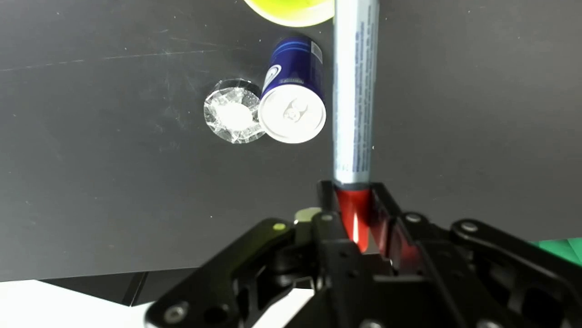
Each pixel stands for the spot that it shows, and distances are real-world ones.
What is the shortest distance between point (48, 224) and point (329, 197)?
0.57 meters

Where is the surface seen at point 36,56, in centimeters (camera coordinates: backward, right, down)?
(-34.7, -26.6, -11.3)

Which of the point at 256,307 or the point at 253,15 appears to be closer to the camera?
the point at 256,307

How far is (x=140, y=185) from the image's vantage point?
1.528 feet

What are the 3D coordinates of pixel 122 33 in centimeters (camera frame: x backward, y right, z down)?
(-32.7, -16.6, -12.9)

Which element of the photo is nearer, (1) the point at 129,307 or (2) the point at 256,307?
(2) the point at 256,307

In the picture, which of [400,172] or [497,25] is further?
[400,172]

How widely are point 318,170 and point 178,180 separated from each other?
0.19 metres

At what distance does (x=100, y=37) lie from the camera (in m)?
0.33

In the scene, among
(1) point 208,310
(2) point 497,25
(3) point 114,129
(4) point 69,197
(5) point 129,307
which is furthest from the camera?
(5) point 129,307

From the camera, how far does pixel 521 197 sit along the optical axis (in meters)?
0.45

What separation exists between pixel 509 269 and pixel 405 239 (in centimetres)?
3.2

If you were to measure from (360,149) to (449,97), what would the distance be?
0.25 m

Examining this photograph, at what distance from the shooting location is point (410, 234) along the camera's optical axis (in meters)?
0.12

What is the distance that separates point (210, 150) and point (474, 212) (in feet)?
1.22

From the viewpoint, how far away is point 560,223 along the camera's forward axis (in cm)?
47.6

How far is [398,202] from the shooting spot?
463 millimetres

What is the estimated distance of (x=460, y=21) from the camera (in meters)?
0.30

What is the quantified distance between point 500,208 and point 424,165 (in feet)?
0.47

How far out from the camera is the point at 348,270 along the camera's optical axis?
0.09 meters

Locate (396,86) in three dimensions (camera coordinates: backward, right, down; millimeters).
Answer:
(-349, 109, -82)

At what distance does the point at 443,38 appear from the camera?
1.031 feet

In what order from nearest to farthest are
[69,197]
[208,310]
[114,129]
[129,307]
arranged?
[208,310] → [114,129] → [69,197] → [129,307]
